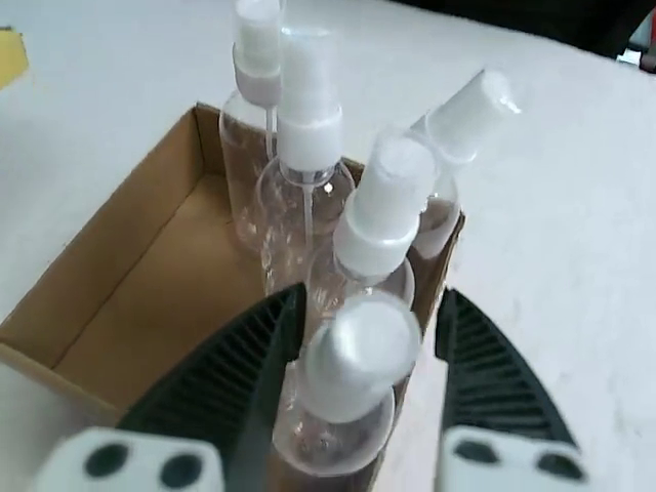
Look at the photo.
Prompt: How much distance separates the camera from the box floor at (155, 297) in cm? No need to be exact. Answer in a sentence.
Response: Looking through the camera, the box floor at (155, 297) is about 26 cm away.

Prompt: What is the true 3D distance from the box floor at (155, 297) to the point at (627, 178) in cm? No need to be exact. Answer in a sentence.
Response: From the box floor at (155, 297) to the point at (627, 178) it is 32 cm.

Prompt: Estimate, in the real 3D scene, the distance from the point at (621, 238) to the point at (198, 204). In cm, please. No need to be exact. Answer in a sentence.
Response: The Euclidean distance from the point at (621, 238) to the point at (198, 204) measures 27 cm.

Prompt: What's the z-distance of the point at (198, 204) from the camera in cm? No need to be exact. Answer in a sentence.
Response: From the viewpoint of this photo, the point at (198, 204) is 29 cm away.

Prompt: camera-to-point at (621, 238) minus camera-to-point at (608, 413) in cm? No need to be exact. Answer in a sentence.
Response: In this image, the point at (621, 238) is behind the point at (608, 413) by roughly 7 cm.

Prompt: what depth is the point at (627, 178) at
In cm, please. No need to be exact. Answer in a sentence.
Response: In camera coordinates, the point at (627, 178) has a depth of 33 cm.

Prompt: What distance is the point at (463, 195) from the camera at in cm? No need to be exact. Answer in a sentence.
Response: The camera sees the point at (463, 195) at a depth of 31 cm.

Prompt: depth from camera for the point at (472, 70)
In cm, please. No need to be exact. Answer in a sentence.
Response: From where the picture was taken, the point at (472, 70) is about 39 cm away.

